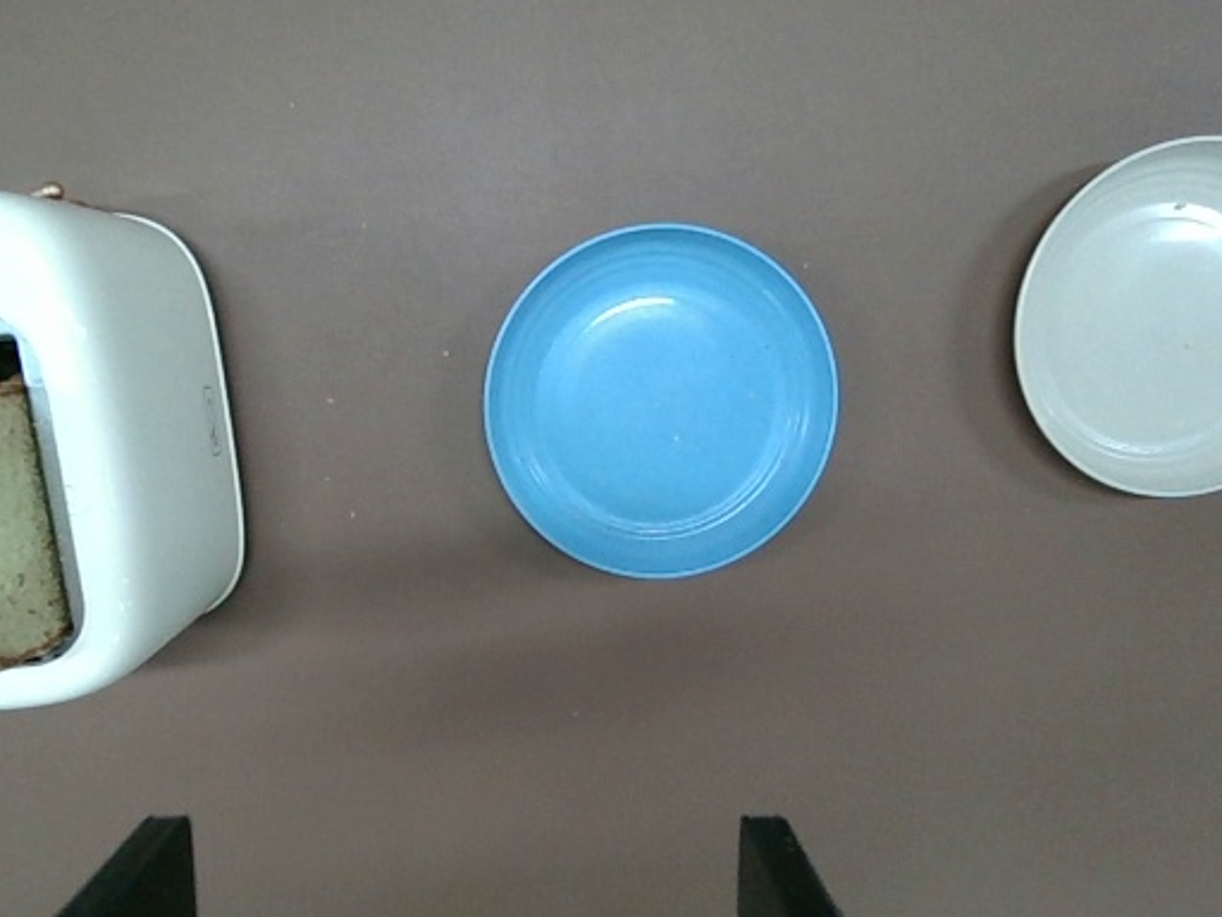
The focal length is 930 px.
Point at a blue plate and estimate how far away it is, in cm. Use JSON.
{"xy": [659, 397], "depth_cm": 53.4}
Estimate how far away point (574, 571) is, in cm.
55.9
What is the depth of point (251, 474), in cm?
54.7
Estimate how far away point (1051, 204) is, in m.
0.520
